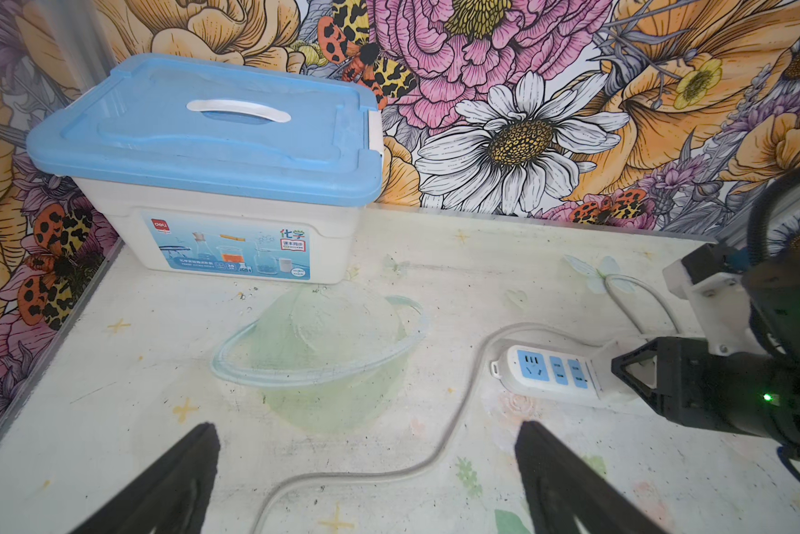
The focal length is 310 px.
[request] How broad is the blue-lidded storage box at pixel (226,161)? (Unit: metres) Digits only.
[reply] 0.322
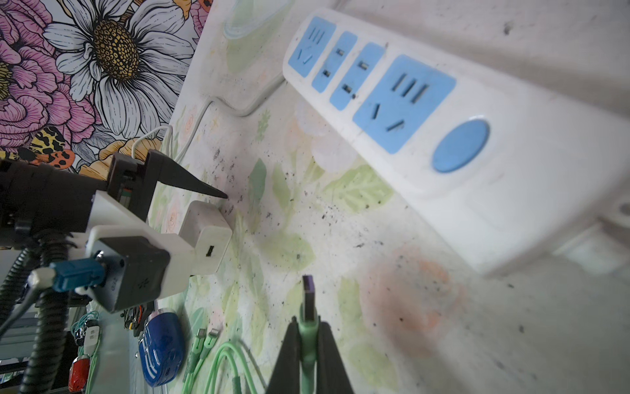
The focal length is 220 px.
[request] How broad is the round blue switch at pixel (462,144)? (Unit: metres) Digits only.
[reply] 0.013
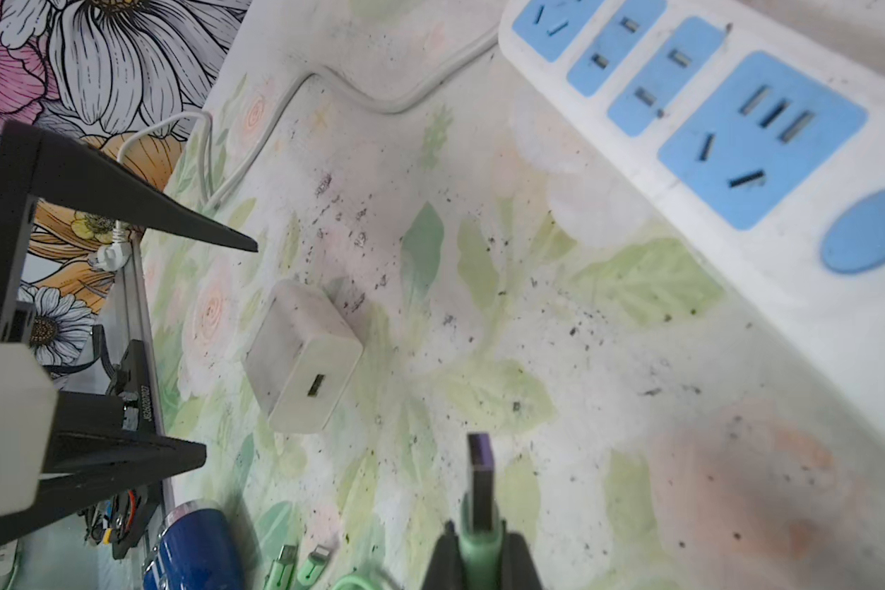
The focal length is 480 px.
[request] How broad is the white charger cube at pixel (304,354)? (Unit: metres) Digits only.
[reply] 0.055
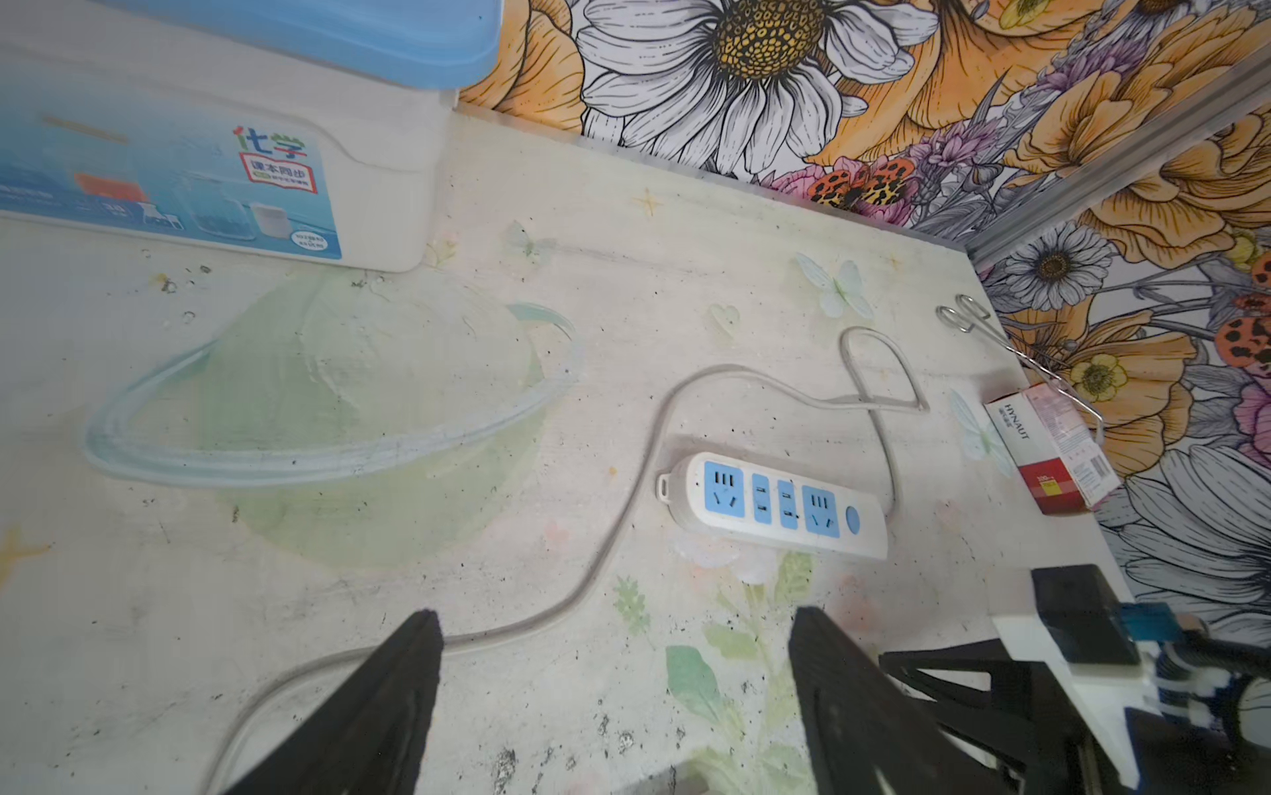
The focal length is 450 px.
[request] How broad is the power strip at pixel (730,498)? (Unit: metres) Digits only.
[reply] 0.054
